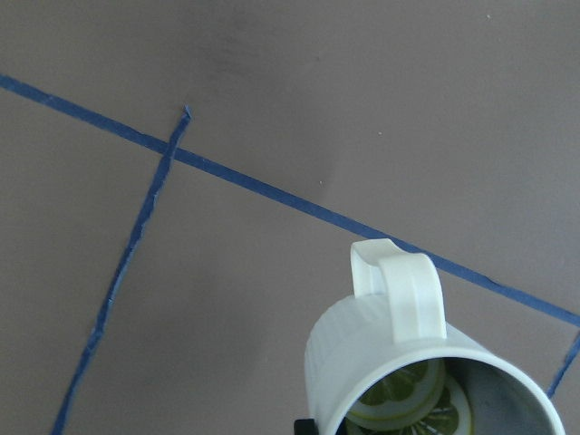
[INFO] the spot at pixel column 119, row 297 observed depth: 13.7 inches.
[INFO] camera-to-spot at pixel column 237, row 68 distance: 12.7 inches.
[INFO] the spot at pixel column 220, row 280 observed depth: 13.8 inches.
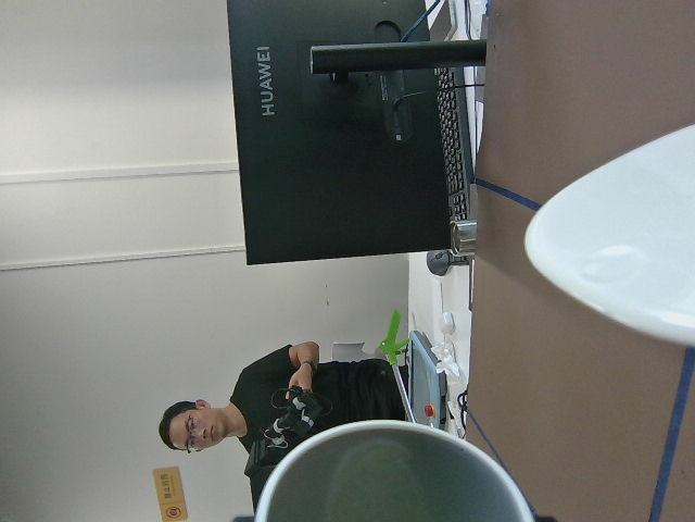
[INFO] the spot at pixel column 624, row 25 observed depth: 16.6 inches.
[INFO] camera-to-spot at pixel column 167, row 318 distance: 106.1 inches.
[INFO] the spot at pixel column 479, row 411 observed depth: 32.4 inches.
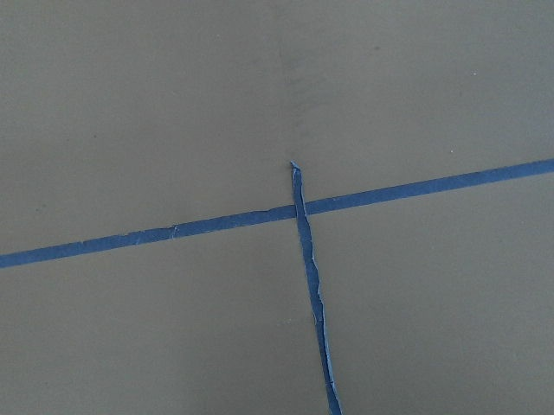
[INFO] the spot at pixel column 267, row 86 observed depth: 12.0 inches.
[INFO] camera-to-spot at pixel column 9, row 300 distance: 12.1 inches.
[INFO] the spot at pixel column 4, row 156 observed depth: 12.1 inches.
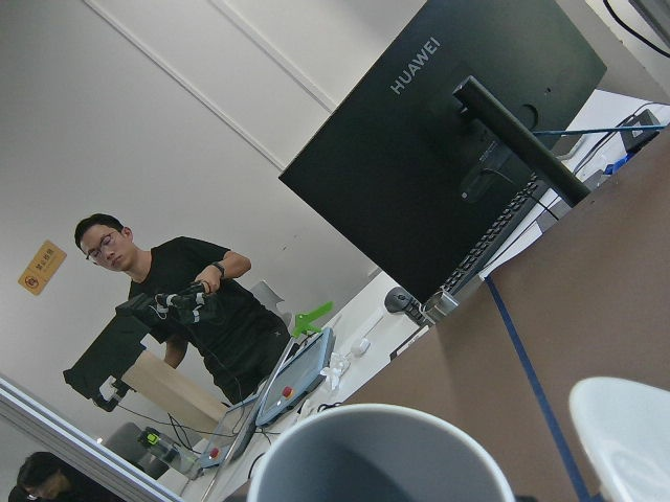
[INFO] the spot at pixel column 550, row 70 observed depth: 31.6 inches.
[INFO] camera-to-spot at pixel column 647, row 197 distance: 22.9 inches.
[INFO] the spot at pixel column 3, row 389 observed depth: 35.5 inches.
